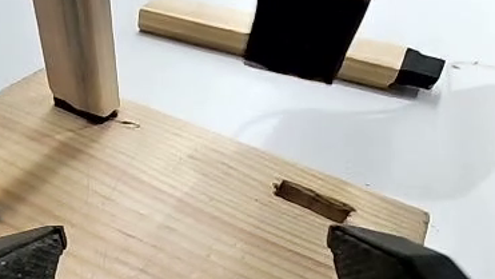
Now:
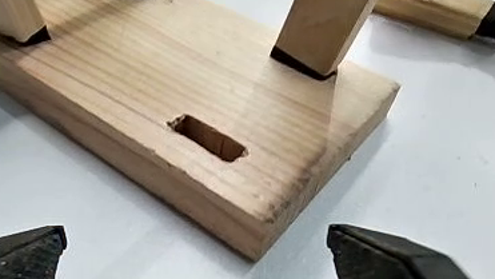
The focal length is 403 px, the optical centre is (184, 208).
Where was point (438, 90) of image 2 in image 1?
[372, 150]
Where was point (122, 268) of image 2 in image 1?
out of view
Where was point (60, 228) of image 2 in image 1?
on the gripper
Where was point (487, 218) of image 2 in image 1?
out of view
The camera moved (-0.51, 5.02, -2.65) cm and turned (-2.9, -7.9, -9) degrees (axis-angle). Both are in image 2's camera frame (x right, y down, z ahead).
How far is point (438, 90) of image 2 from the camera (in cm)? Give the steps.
In image 1: (372, 150)
Lens distortion: small
Without the rotation = (372, 150) rotated by (2.9, 7.9, 9) degrees = (456, 161)
Shift in y = 161 − 90 = 71 px
Pixels from centre = 161 − 208 = -47 px
Depth = (focal length × move down − pixels from centre × move ahead) / shift = (403 × 5.02 − (-47) × (-2.65)) / 71 = (2023.06 − 124.55) / 71 = 1898.51 / 71 = 26.7 cm
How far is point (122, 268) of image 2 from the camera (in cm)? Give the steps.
In image 1: out of view, so can't triangulate
Estimated depth ≈ 16.9 cm
